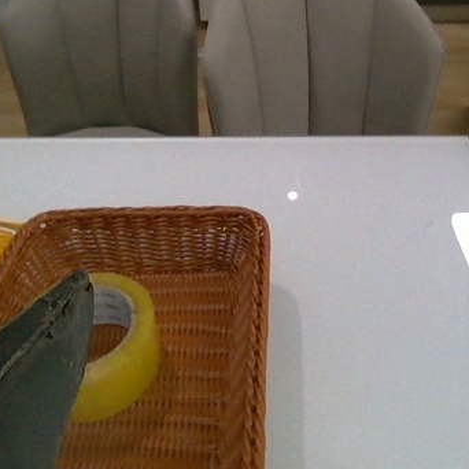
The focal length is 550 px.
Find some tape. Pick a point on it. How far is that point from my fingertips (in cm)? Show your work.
Where the fingertips would meet: pixel (317, 291), depth ≈ 10.0 cm
Tape: pixel (119, 375), depth ≈ 40.8 cm
Forward = object depth - fingertip depth = 40.8 - 10.0 = 30.8 cm
Right of the fingertips ≈ -12.4 cm
Down from the fingertips ≈ 13.3 cm
Distance = √(forward² + right² + down²) = √(30.8² + (-12.4)² + 13.3²) = 35.8 cm
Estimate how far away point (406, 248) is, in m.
0.621
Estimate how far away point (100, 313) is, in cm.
48.7
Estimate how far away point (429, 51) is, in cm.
102.5
